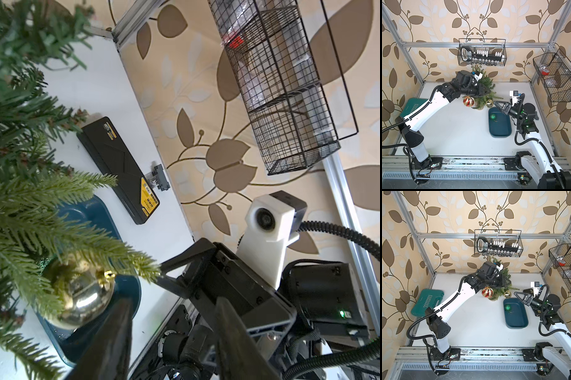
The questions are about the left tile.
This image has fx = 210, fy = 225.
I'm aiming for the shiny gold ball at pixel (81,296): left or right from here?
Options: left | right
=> left
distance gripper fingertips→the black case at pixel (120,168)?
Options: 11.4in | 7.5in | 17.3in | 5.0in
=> 17.3in
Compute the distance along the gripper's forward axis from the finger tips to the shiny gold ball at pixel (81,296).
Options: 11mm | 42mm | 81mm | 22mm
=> 42mm
